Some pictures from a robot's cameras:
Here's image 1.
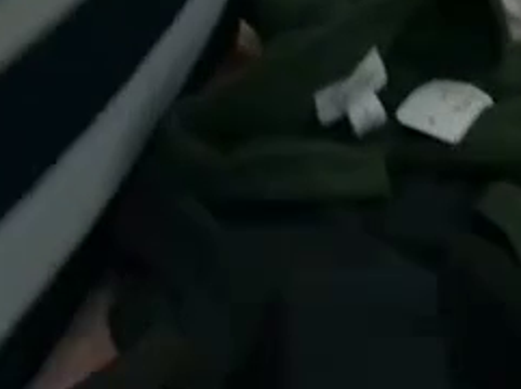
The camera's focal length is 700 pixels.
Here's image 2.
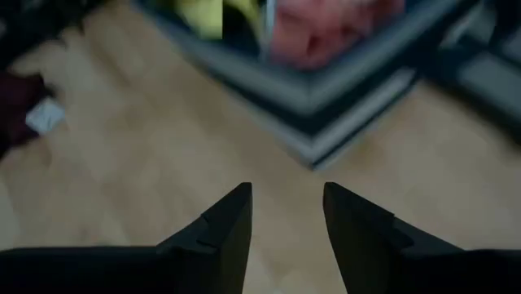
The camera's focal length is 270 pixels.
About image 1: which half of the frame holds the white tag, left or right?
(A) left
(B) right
B
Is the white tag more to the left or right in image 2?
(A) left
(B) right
A
